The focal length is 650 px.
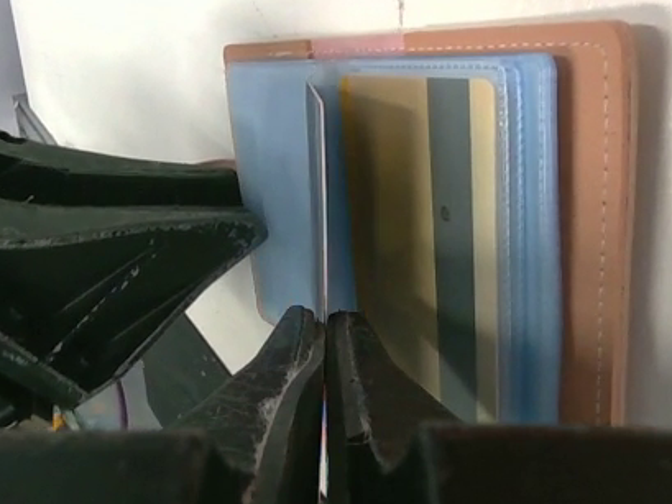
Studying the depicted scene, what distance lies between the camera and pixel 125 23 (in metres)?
0.31

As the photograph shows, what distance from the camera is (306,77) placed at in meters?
0.17

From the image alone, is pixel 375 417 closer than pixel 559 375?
Yes

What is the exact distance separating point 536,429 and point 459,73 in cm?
10.3

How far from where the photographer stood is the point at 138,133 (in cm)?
33.4

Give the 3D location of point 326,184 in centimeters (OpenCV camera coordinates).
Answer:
(-0.2, -1.7, 16.8)

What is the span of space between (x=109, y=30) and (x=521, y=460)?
35.1cm

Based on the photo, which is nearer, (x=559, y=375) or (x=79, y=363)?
(x=559, y=375)

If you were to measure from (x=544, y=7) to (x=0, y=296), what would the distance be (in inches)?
6.35

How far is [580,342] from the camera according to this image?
0.406 feet

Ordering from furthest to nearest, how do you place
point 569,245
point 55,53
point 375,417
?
point 55,53 → point 569,245 → point 375,417

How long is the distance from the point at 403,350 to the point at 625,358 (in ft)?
0.19

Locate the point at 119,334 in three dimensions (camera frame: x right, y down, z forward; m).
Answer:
(-0.071, 0.027, 0.213)

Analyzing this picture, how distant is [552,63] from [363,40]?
0.206ft

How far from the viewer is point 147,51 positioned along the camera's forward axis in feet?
0.96

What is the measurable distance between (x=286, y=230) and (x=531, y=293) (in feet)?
0.32

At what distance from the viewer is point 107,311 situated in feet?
0.68

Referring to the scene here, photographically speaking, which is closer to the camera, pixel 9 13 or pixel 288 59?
pixel 288 59

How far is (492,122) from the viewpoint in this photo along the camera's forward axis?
0.12 metres

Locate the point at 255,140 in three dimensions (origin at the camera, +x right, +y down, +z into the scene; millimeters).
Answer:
(-26, -36, 208)

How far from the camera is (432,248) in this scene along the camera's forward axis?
143 millimetres

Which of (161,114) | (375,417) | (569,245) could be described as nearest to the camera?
(375,417)

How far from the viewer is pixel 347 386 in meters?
0.09
